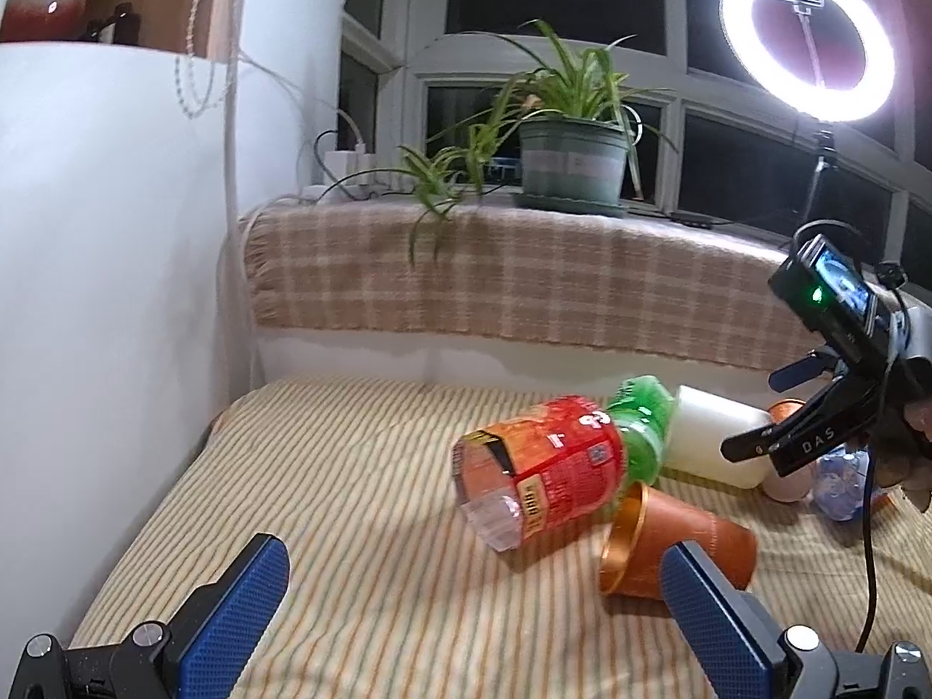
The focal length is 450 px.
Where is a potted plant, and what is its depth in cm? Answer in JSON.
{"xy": [572, 158], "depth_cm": 45.3}
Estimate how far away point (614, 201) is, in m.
0.496
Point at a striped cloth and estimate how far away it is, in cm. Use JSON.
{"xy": [361, 609], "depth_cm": 24.1}
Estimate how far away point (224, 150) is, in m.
0.385
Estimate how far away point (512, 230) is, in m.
0.411
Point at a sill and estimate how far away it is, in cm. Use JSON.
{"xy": [543, 282], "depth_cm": 43.2}
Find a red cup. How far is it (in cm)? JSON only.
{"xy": [539, 471], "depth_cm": 25.6}
